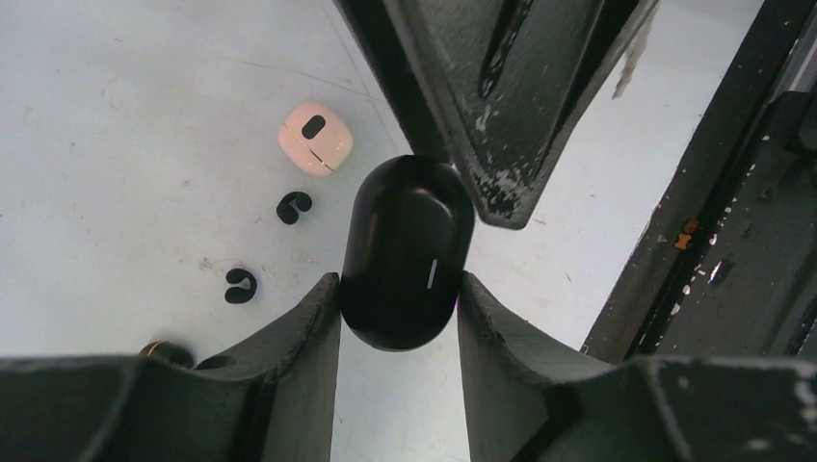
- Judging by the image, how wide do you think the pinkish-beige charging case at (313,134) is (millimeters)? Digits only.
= 52
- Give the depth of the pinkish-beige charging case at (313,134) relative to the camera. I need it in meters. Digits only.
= 0.290
